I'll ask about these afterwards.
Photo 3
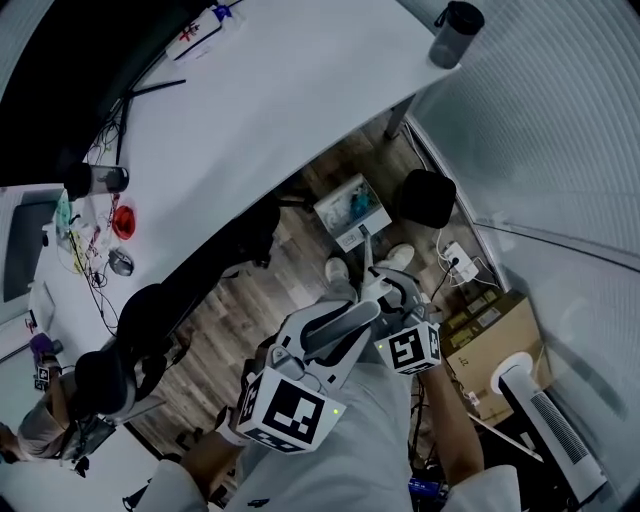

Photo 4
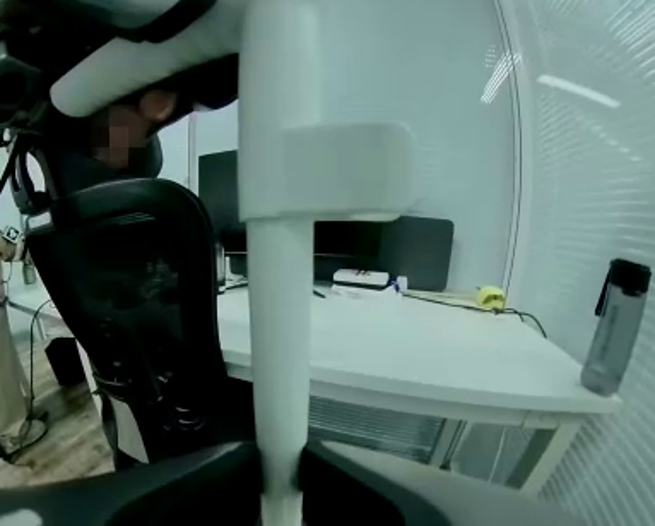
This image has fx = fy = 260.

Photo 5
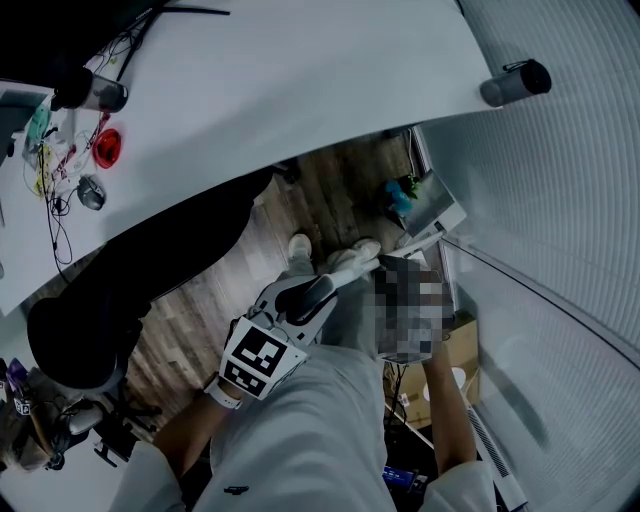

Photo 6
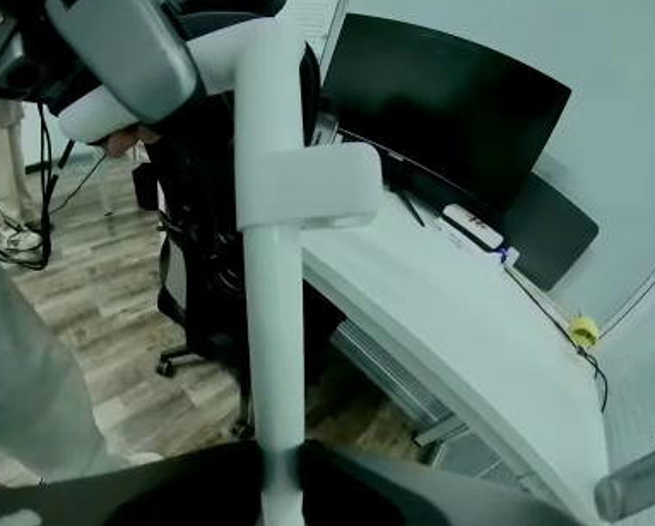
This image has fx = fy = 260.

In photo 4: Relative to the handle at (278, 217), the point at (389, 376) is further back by 0.259 m.
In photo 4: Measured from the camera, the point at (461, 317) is 0.640 m away.
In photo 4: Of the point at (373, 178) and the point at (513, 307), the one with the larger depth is the point at (513, 307).
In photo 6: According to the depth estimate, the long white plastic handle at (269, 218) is 0.084 m from the camera.
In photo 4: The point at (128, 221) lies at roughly 0.264 m from the camera.
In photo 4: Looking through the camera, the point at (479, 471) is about 0.686 m away.
